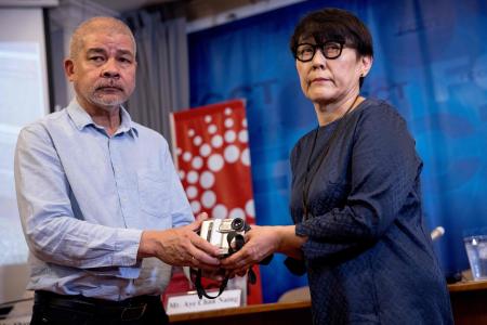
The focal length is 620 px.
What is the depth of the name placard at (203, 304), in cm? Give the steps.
Opposite edges: (166, 306), (240, 297)
True span: about 35.9 cm
Span in the image = sqrt((240 - 166)^2 + (306 - 297)^2) = 75 px
Distance from the camera = focal length * true span / span in the image = 620 * 35.9 / 75 = 296.8 cm
